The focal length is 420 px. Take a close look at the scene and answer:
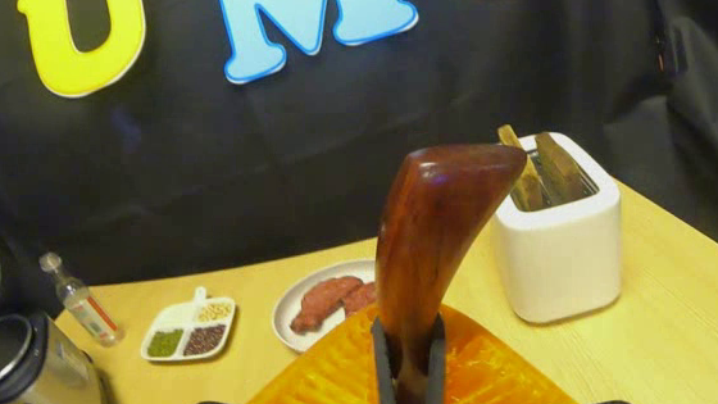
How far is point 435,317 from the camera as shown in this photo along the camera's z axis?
0.118 meters

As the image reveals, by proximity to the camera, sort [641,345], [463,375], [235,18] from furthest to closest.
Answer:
[235,18]
[641,345]
[463,375]

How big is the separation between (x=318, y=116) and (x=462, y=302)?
1.459 ft

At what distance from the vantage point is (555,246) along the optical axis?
339 mm

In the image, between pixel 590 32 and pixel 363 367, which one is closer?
pixel 363 367

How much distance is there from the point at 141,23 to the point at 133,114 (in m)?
0.200

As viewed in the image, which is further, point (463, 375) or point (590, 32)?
point (590, 32)

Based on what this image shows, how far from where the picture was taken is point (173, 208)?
2.593 feet

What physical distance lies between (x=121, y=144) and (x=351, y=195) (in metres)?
0.487

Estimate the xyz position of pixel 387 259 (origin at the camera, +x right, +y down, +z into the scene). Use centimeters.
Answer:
(0.7, 1.7, 10.8)

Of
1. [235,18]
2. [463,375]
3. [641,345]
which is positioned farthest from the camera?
[235,18]

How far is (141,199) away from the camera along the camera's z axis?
78.0 cm

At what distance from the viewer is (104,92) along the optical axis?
684mm

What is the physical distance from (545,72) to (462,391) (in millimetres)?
824

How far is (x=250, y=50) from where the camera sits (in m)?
0.676

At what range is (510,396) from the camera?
0.290 ft

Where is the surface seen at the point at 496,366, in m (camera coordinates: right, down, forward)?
(0.036, 0.054, 0.103)

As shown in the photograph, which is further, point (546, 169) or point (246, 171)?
point (246, 171)

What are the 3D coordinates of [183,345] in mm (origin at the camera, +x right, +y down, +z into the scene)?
(-266, 255, 550)

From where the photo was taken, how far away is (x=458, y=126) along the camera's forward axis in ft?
2.499

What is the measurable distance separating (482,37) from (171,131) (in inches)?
25.01

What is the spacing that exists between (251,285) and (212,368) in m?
0.216

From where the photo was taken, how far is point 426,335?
0.119 meters
